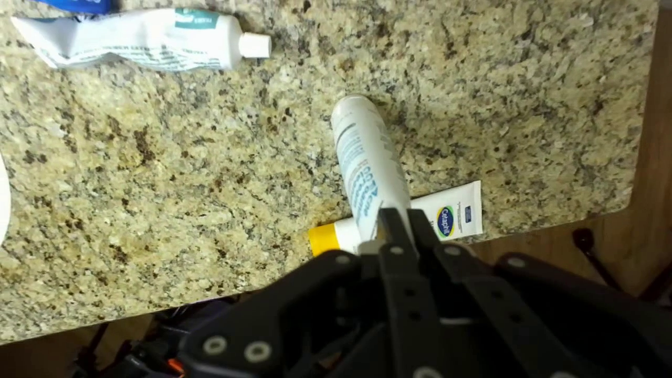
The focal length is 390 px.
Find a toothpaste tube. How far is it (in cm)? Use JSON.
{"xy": [153, 39], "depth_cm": 25.1}
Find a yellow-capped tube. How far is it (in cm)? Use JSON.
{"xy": [457, 210], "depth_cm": 35.2}
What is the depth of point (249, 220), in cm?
36.5
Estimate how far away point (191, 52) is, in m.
0.255
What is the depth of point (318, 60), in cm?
29.0
